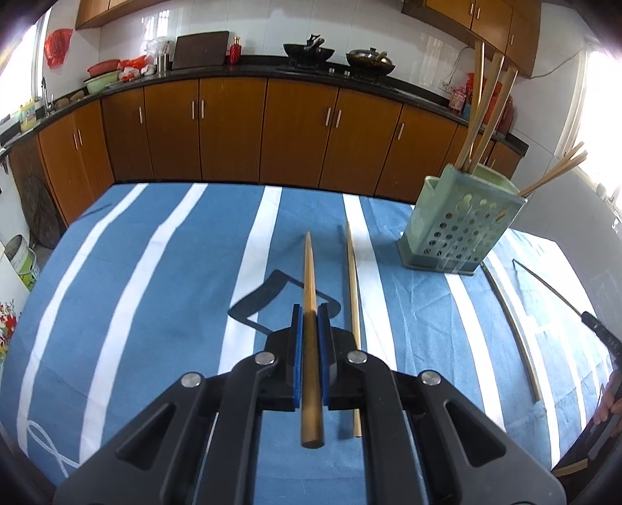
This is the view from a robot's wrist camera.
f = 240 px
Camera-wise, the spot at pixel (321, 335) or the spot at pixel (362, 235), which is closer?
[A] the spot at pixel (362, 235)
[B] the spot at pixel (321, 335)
[B] the spot at pixel (321, 335)
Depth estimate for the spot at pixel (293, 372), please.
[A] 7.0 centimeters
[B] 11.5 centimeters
[A] 7.0 centimeters
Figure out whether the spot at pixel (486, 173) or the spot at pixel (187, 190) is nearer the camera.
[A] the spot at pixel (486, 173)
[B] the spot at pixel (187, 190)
[A] the spot at pixel (486, 173)
